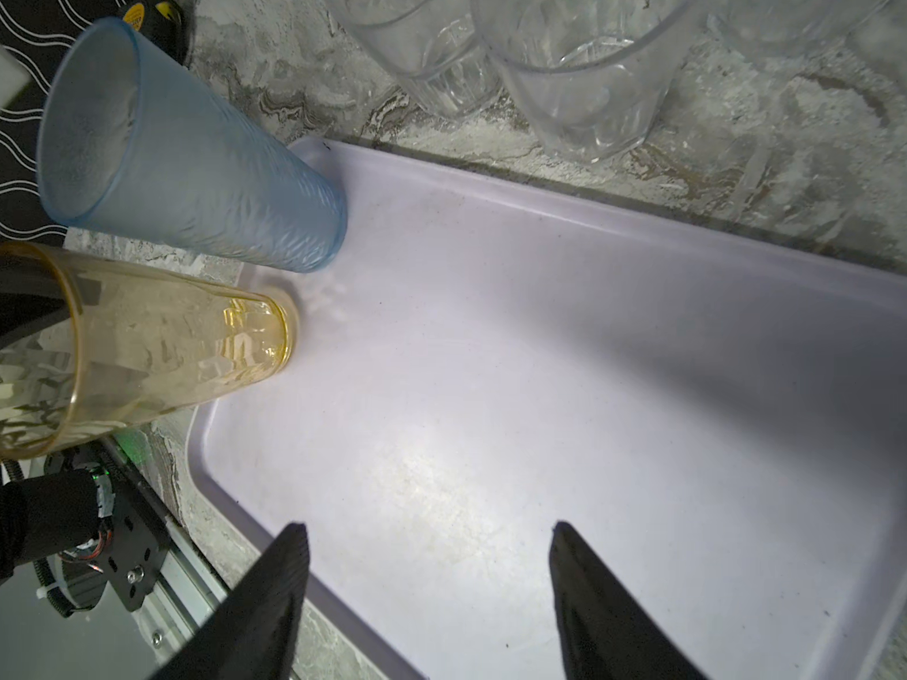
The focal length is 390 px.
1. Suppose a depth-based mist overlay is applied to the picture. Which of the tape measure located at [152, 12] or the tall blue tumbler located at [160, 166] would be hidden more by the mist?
the tape measure
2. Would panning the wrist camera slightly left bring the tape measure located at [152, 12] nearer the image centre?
yes
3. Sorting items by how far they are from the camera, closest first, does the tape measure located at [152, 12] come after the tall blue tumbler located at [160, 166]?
yes
